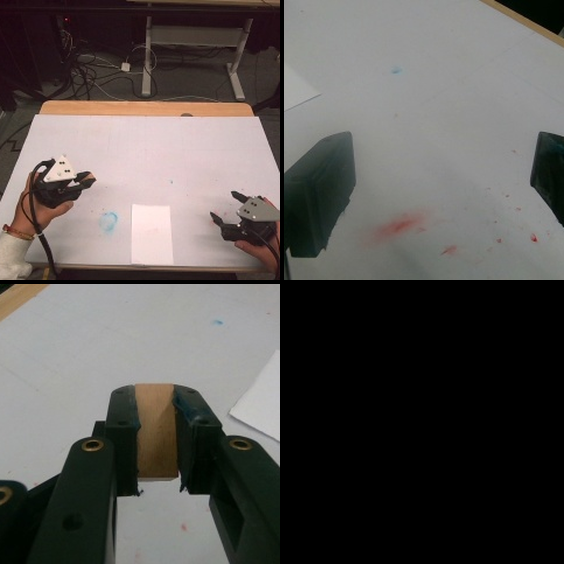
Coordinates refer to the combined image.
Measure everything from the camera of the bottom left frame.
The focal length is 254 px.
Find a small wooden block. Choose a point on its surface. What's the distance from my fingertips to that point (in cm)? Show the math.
Where the fingertips would meet: at (151, 413), depth ~ 10.8 cm
Small wooden block: at (156, 429), depth ~ 10.2 cm
Forward = object depth - fingertip depth = 10.2 - 10.8 = -0.6 cm
Right of the fingertips ~ 0.2 cm
Down from the fingertips ~ 0.7 cm
Straight-line distance = sqrt(forward**2 + right**2 + down**2) = sqrt((-0.6)**2 + 0.2**2 + 0.7**2) = 0.9 cm
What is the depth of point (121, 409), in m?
0.092
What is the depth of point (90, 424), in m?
0.254
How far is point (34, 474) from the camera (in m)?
0.234
